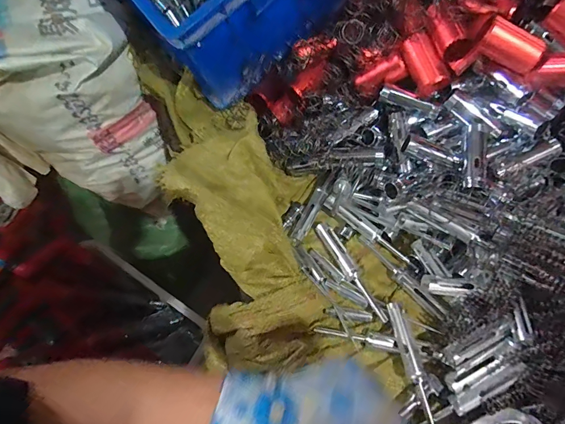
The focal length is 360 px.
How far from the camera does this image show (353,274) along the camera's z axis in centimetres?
38.5

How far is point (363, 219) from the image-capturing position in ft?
1.342

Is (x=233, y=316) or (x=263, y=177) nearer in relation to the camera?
(x=233, y=316)

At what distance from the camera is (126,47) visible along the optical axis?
531 millimetres

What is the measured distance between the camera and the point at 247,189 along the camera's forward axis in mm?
420

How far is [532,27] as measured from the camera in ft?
1.199

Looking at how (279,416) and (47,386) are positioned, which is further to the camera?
(47,386)

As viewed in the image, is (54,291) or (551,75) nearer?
(551,75)

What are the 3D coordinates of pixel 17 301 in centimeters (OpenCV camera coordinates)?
(-40.2, 13.6, 55.4)

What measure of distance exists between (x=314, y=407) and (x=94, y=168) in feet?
1.834

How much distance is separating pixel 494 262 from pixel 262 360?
9.87 inches

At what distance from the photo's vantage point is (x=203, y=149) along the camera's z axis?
0.440 metres

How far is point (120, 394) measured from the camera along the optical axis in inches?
10.88

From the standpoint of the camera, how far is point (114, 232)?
2.594ft

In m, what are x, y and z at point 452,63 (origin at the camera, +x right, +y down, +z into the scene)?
(0.190, -0.165, 0.391)

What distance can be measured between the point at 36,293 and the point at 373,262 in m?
0.526

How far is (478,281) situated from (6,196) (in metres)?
0.633

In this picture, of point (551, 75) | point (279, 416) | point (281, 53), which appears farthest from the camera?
point (281, 53)

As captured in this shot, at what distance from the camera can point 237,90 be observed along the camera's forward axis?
474mm

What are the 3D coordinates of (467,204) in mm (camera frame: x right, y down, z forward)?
(197, -8, 373)

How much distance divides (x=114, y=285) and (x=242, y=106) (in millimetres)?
420

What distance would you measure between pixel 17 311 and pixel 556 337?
69.2 centimetres

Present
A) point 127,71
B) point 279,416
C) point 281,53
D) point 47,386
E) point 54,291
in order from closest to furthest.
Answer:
point 279,416, point 47,386, point 281,53, point 127,71, point 54,291
